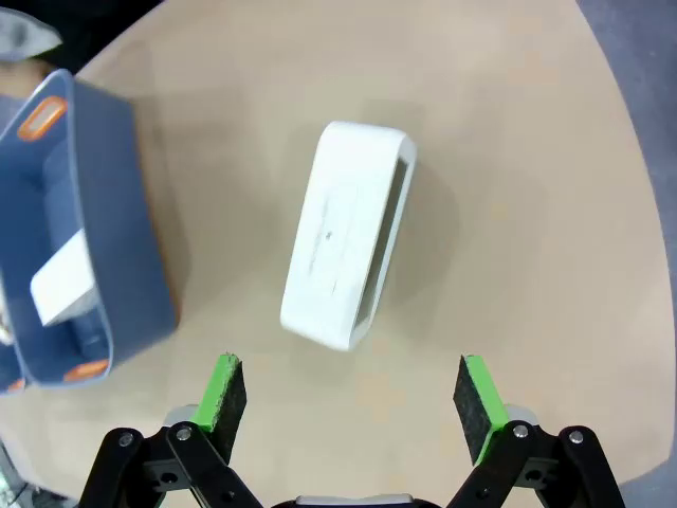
Input: Is the basket at (128, 243) more distant from the camera than 54 cm? Answer in JSON.
Output: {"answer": false}
Input: What's the camera's distance to pixel (357, 202) (centimeters)? Answer in JSON.
Output: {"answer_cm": 21.5}
Input: In this picture, how far from the camera is pixel (347, 20) (centimeters)? Answer in JSON.
Output: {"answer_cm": 27.5}
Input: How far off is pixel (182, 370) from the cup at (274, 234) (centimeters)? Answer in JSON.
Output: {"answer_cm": null}
